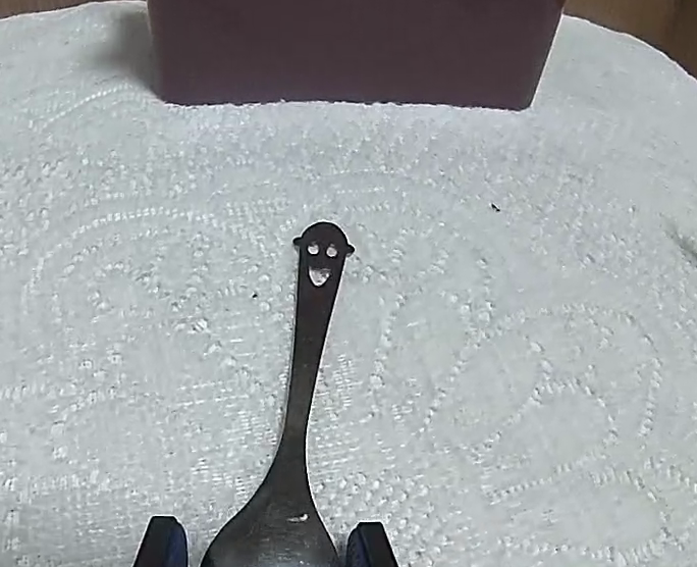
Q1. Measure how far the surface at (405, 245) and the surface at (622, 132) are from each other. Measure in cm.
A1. 17.3 cm.

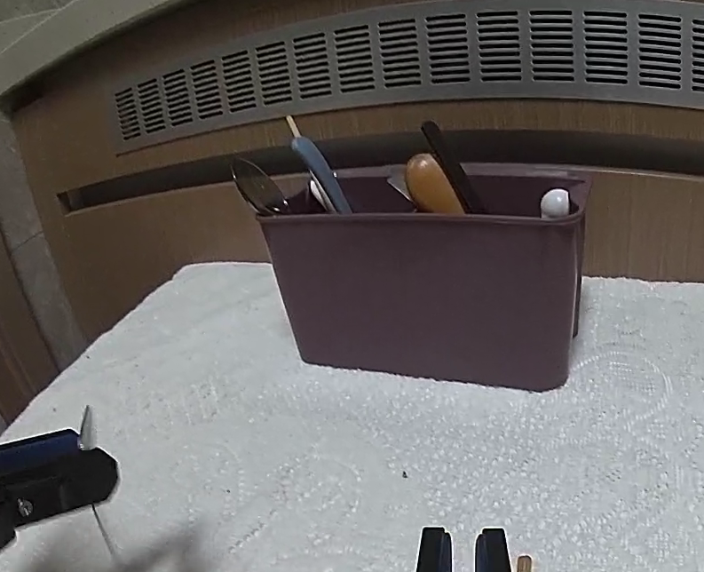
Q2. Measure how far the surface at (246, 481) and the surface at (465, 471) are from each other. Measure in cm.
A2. 11.7 cm.

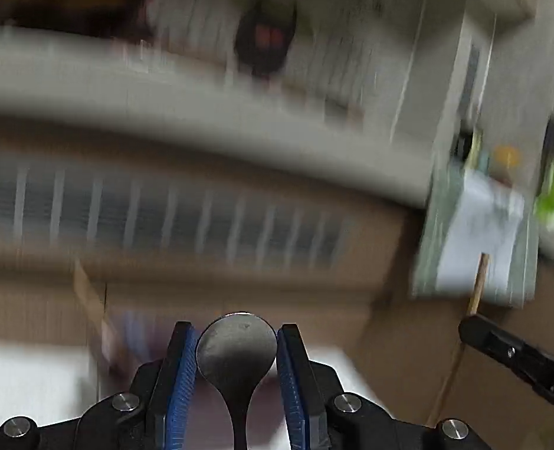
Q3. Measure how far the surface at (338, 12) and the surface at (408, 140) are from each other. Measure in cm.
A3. 46.7 cm.

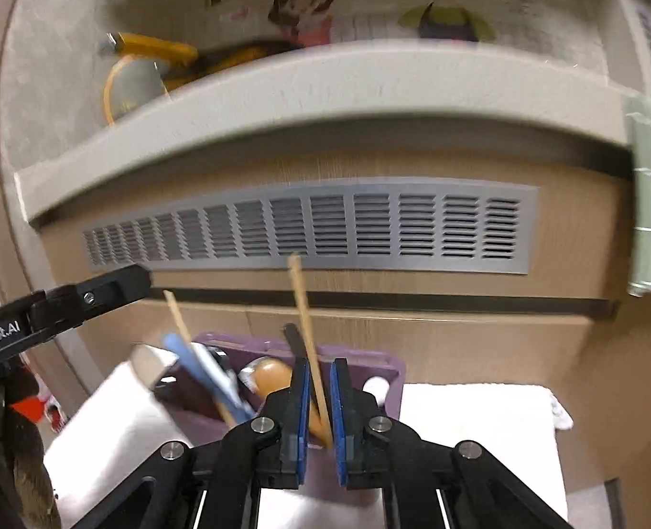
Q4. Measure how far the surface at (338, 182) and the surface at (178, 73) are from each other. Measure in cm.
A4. 43.6 cm.

